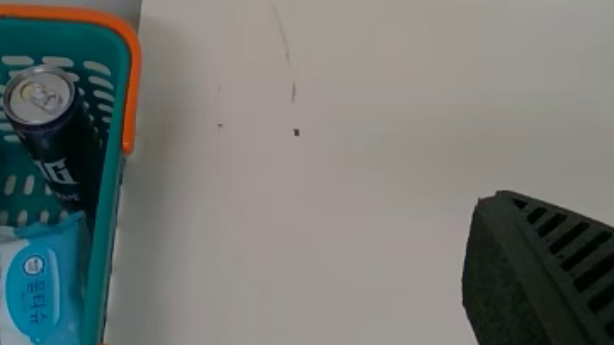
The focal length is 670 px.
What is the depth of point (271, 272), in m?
0.452
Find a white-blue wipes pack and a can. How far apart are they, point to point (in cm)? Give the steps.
White-blue wipes pack: pixel (36, 260), depth ~ 54.4 cm
Can: pixel (43, 102), depth ~ 49.9 cm
Gap in the image plane ~ 12.8 cm
Depth gap = 54.4 - 49.9 = 4.5 cm
Distance = sqrt(gap in the image plane**2 + depth gap**2) = sqrt(12.8**2 + 4.5**2) = 13.6 cm
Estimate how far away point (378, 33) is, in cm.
54.5
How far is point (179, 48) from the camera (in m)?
0.537
